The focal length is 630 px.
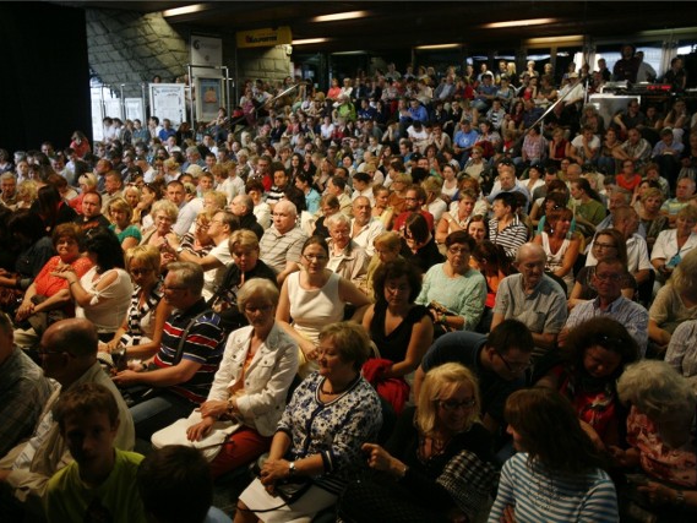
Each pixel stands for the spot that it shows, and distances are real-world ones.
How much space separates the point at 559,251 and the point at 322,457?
10.1 feet

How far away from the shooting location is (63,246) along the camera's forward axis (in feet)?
13.4

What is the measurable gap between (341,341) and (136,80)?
16.3 meters

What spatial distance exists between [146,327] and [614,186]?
4.56 metres

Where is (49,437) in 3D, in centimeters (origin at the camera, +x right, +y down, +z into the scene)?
(-109, 64, 230)

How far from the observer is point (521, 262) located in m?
3.39

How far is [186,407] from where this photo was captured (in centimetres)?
303

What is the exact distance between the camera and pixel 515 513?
76.1 inches

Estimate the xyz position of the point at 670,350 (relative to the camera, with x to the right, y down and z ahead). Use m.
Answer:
(1.49, 0.41, 2.89)

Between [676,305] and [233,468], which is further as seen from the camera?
[676,305]

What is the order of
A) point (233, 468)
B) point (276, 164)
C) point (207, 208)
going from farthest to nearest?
point (276, 164) > point (207, 208) > point (233, 468)

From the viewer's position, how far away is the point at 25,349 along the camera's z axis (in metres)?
4.01

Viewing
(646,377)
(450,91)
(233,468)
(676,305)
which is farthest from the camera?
(450,91)

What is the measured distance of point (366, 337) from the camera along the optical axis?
2515 millimetres

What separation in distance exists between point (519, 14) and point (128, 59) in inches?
390

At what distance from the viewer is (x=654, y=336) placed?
3447 mm

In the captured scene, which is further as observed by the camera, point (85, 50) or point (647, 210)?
point (85, 50)

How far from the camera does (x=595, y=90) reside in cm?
1137

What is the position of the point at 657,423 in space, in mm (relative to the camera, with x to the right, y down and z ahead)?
(1058, 554, 2145)

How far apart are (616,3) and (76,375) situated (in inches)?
507

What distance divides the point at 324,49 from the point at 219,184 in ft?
42.9

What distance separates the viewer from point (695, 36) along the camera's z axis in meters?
15.3

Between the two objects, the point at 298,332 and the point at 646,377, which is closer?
the point at 646,377
